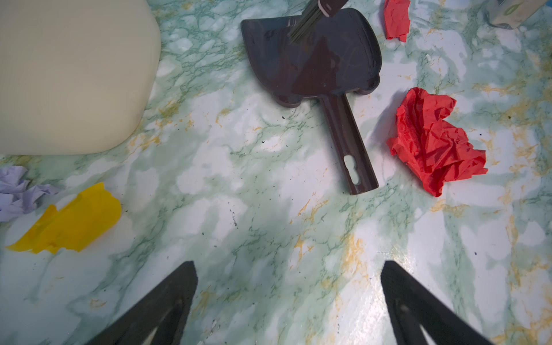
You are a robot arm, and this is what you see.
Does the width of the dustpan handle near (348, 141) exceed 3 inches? Nope
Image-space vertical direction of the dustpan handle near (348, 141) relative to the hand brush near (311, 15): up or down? Down
